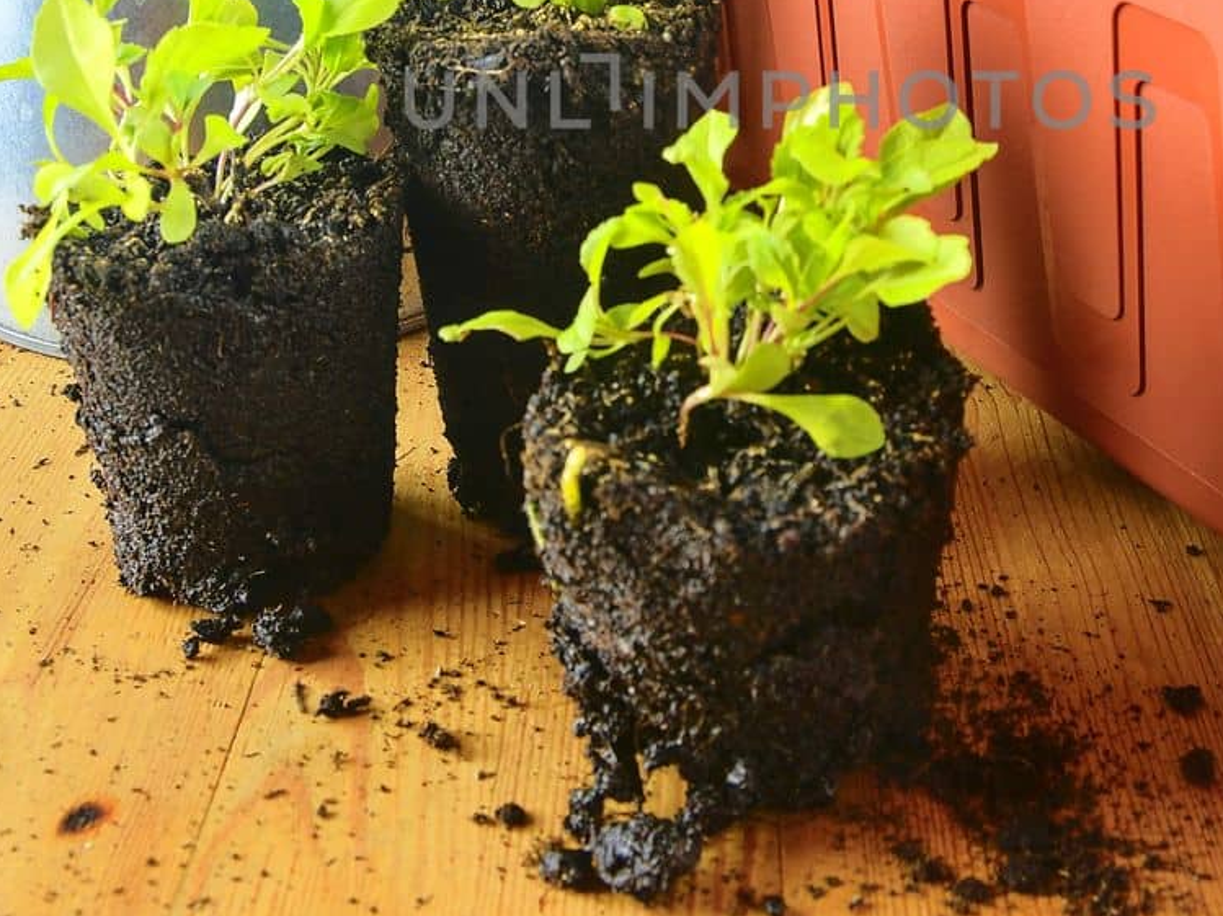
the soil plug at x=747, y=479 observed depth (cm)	40.0
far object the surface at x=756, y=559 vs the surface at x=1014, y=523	surface at x=1014, y=523
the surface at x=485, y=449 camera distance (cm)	50.2
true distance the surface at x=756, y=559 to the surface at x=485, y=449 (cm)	12.4
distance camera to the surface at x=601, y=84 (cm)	47.5
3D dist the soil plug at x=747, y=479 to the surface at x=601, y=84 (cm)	10.2
